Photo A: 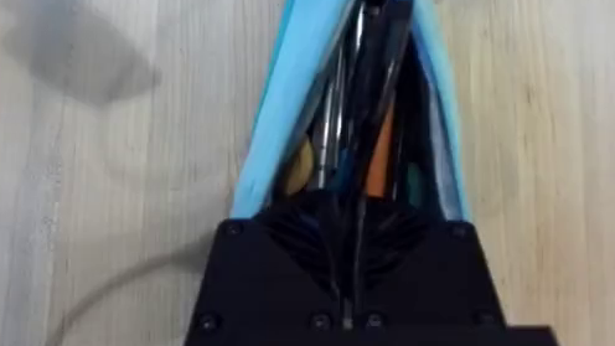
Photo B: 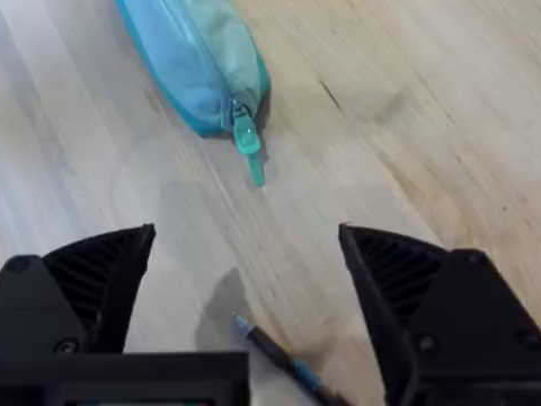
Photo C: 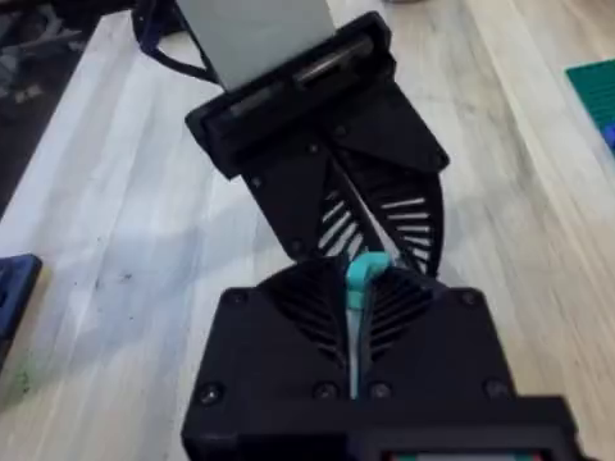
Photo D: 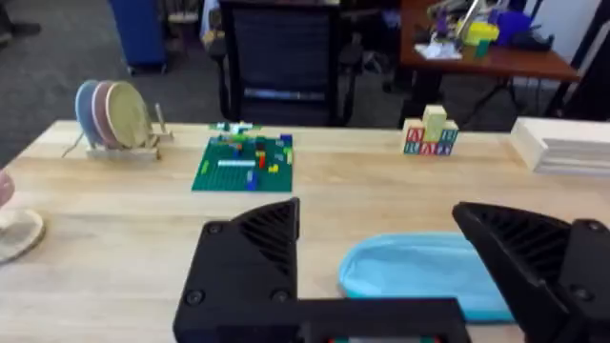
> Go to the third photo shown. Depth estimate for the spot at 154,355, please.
around 34.9cm
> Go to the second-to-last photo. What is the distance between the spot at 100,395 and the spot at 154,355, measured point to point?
around 4.3cm
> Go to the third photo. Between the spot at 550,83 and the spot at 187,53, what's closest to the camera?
the spot at 550,83
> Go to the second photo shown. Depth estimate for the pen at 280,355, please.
around 29.6cm
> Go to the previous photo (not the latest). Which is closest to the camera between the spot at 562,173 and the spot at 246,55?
the spot at 246,55
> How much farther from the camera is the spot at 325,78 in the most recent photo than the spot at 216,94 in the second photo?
116.1cm
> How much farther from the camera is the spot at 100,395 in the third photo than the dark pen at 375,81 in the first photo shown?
19.2cm
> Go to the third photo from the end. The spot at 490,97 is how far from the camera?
around 32.6cm
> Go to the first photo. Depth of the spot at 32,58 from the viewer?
around 27.3cm
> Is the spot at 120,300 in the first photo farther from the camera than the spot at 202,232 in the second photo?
no
